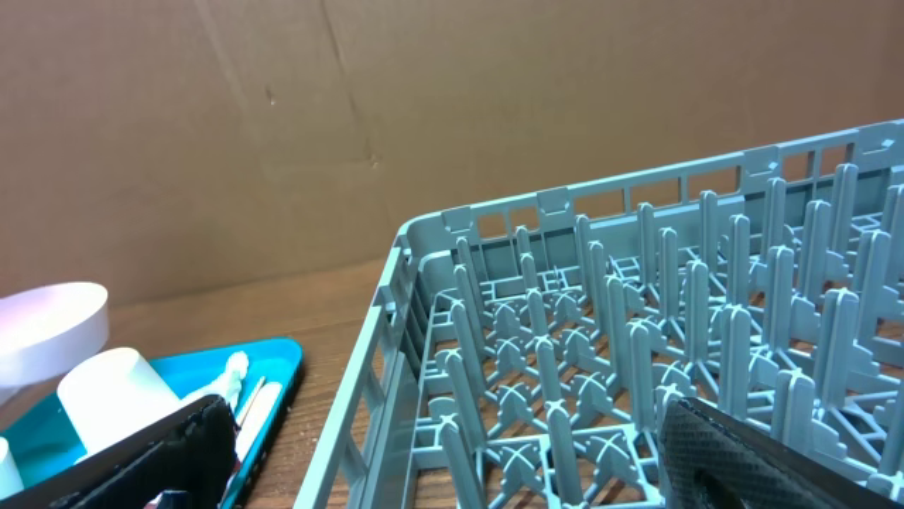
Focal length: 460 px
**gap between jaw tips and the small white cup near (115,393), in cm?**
Around 37.5 centimetres

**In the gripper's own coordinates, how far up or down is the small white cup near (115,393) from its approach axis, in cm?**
Down 17.6 centimetres

